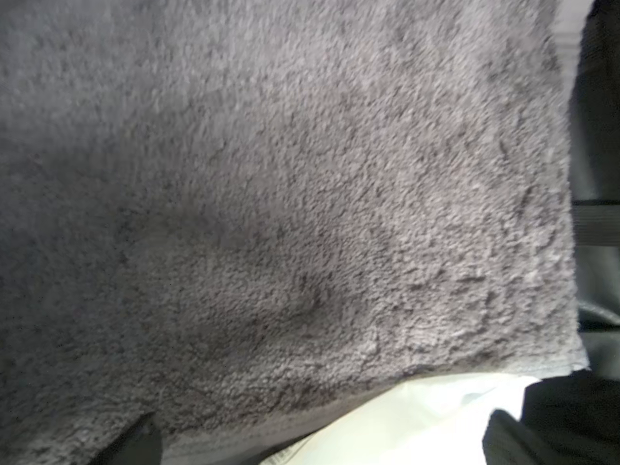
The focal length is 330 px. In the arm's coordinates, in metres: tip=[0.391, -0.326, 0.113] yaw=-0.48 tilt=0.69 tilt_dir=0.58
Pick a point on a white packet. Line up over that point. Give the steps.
White packet: pixel (386, 446)
Going straight down, the gripper lands at: (284, 393)
Offset right in the picture ≈ 0.037 m
Offset up in the picture ≈ -0.020 m
Picture right, in the arm's axes = (cos(yaw), sin(yaw)) = (cos(-0.48), sin(-0.48)) = (0.887, -0.462)
Picture up, in the arm's axes = (-sin(yaw), cos(yaw)) = (0.462, 0.887)
Move = offset right · picture right + offset up · picture up = 0.037 · (0.887, -0.462) + (-0.020) · (0.462, 0.887) = (0.024, -0.035) m
New position = tip + move = (0.391, -0.326) + (0.024, -0.035) = (0.415, -0.361) m
Length of the move = √(0.024² + (-0.035)²) = 0.042 m
Lined up already (within 0.02 m)? 0.042 ≥ 0.02, so no
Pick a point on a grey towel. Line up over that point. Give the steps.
Grey towel: pixel (209, 178)
Going straight down, the gripper lands at: (284, 393)
Offset right in the picture ≈ -0.031 m
Offset up in the picture ≈ 0.075 m
Picture right, in the arm's axes = (cos(yaw), sin(yaw)) = (cos(-0.48), sin(-0.48)) = (0.887, -0.462)
Picture up, in the arm's axes = (-sin(yaw), cos(yaw)) = (0.462, 0.887)
Move = offset right · picture right + offset up · picture up = -0.031 · (0.887, -0.462) + 0.075 · (0.462, 0.887) = (0.007, 0.081) m
New position = tip + move = (0.391, -0.326) + (0.007, 0.081) = (0.398, -0.245) m
Length of the move = √(0.007² + 0.081²) = 0.081 m
Lined up already (within 0.02 m)? 0.081 ≥ 0.02, so no
